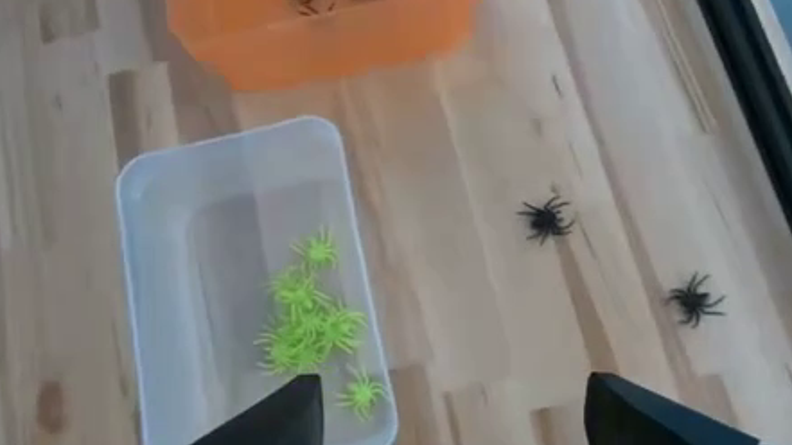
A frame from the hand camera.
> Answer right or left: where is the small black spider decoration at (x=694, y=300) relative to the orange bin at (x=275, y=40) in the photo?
Right
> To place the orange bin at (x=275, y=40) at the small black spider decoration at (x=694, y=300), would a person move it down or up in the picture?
Down
